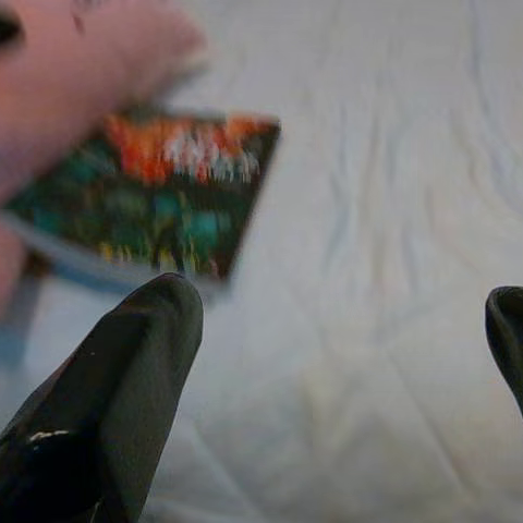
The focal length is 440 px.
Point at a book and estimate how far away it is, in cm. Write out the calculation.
Position in the image: (149, 201)
Endpoints: (23, 189), (253, 211)
Size in pixels = √((253 − 23)² + (211 − 189)²) = 231 px
Physical size ≈ 14.5 cm
Depth = focal length × physical size ÷ size in pixels = 440 × 14.5 ÷ 231 = 27.6 cm
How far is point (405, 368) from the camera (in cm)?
24.3
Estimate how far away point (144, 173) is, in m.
0.32
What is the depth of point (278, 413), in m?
0.24
